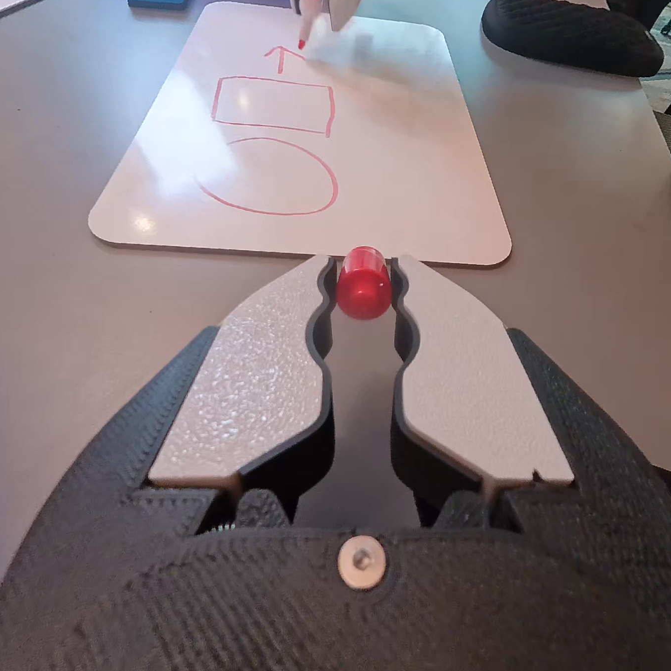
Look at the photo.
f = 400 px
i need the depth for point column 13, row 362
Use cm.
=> 17.5
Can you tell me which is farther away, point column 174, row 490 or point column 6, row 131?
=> point column 6, row 131
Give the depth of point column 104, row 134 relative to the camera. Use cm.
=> 25.1
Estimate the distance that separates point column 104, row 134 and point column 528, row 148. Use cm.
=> 29.1
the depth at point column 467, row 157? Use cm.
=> 26.1
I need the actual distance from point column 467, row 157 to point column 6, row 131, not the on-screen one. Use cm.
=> 29.2
